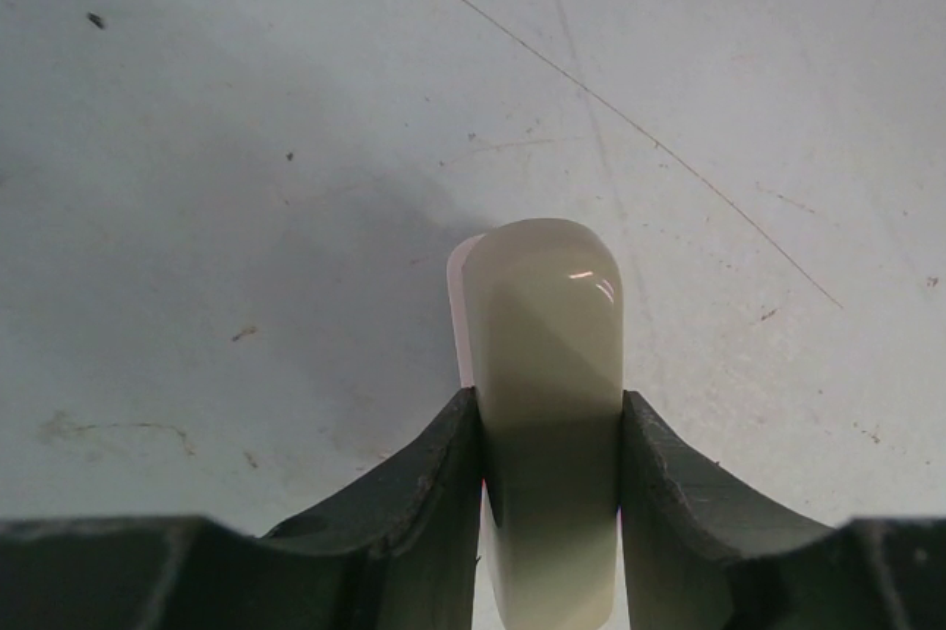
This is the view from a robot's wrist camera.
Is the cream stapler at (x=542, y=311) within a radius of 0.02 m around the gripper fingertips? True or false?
false

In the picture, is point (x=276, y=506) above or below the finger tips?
below

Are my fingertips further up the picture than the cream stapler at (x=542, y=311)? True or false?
false

